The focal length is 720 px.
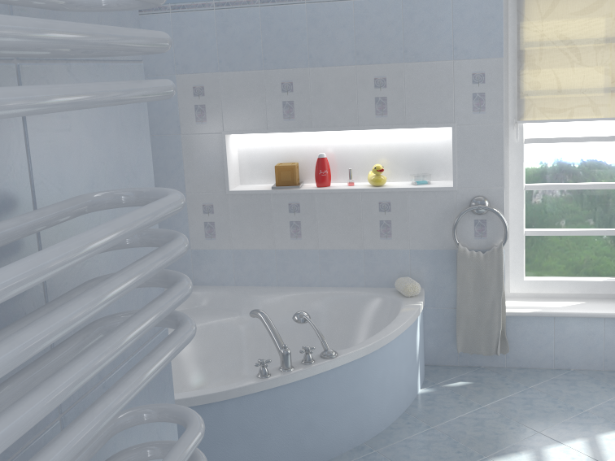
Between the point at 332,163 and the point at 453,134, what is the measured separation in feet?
2.41

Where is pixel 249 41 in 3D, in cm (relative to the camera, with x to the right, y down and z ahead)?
(-31, -102, 386)

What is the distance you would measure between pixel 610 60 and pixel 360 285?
1.77 metres

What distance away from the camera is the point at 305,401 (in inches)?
119

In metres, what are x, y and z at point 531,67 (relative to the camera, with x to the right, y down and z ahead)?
(1.18, -0.86, 3.73)

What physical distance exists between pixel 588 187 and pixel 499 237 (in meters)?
0.57

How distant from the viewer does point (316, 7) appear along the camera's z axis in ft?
12.3

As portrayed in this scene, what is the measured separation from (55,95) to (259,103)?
354 centimetres

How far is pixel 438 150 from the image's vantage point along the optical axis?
3.96m

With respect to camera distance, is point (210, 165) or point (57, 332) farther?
point (210, 165)

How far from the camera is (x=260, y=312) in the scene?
122 inches

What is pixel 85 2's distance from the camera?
2.08 feet

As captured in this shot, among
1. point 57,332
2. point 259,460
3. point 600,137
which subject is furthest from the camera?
point 600,137

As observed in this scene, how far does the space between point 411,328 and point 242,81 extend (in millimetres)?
1599

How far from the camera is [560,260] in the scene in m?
3.96

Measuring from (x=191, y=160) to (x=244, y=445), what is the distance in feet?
5.77

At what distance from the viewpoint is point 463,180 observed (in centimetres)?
378

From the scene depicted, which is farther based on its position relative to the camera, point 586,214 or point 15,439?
point 586,214

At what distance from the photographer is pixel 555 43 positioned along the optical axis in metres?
3.68

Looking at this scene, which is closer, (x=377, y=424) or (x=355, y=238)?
(x=377, y=424)

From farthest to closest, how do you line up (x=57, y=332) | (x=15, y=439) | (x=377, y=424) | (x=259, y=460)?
(x=377, y=424) → (x=259, y=460) → (x=57, y=332) → (x=15, y=439)

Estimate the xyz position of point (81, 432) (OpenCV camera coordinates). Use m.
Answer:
(-0.15, 0.13, 0.48)

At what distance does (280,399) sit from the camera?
2.95 meters
